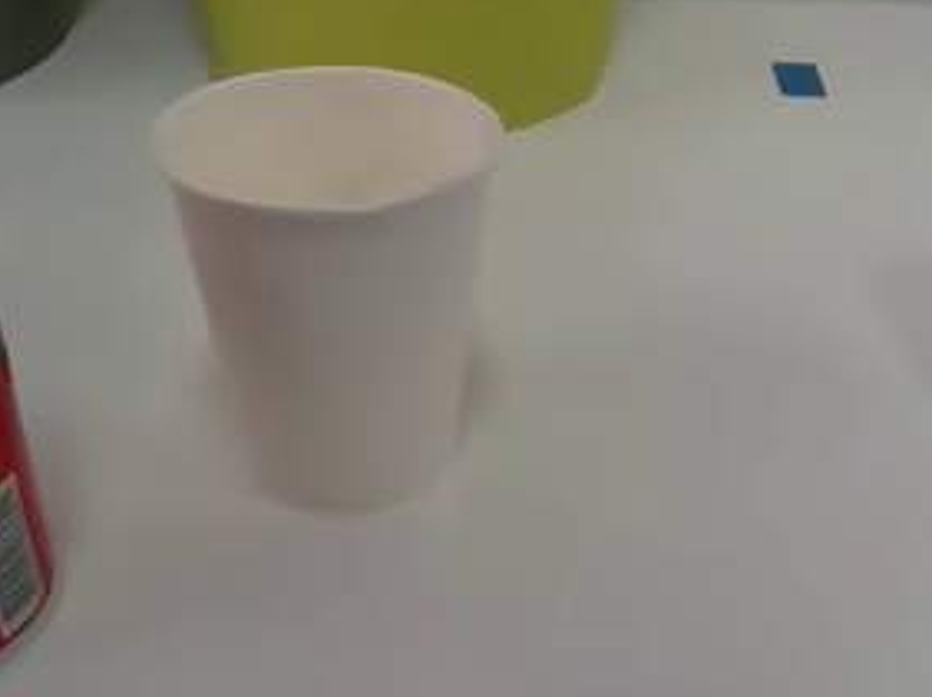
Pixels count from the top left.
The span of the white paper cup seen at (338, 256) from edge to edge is 2.3 inches.
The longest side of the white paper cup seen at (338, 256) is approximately 3.9 inches.
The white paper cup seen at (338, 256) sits 9.7 inches from the camera.
